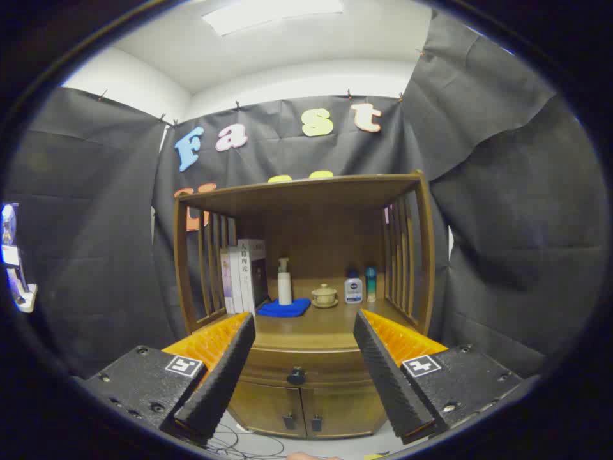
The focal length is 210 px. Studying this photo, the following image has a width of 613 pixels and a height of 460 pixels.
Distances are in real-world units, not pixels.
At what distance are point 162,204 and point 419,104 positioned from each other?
1896mm

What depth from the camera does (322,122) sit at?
120.9cm

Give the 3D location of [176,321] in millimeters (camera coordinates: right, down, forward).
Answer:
(-951, 761, 1125)

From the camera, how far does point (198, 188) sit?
48.25 inches

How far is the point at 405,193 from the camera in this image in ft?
1.589

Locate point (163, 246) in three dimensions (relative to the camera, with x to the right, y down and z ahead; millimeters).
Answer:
(-1001, 126, 1175)

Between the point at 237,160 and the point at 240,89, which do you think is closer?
the point at 237,160

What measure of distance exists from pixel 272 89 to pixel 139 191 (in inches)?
61.37

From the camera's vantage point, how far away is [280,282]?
705 millimetres

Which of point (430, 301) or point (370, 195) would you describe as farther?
point (370, 195)

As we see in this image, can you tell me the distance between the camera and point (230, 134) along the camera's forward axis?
4.115 feet

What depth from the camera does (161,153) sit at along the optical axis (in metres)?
1.227

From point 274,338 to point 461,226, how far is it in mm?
974

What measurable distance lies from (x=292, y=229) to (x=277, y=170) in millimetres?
560

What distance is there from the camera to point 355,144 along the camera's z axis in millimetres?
1149

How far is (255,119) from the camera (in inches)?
49.63

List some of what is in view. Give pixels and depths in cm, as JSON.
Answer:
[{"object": "counter", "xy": [310, 328], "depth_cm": 48.8}, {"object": "small lidded ceramic cup", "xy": [324, 296], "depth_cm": 66.8}, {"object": "wooden top shelf", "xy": [302, 188], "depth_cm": 43.0}, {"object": "wooden cabinet", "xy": [302, 376], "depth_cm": 33.7}, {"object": "folded blue cloth", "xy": [283, 308], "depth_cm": 64.6}, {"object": "white-and-blue bottle", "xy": [352, 287], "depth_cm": 68.1}]

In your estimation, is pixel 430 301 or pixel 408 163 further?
pixel 408 163
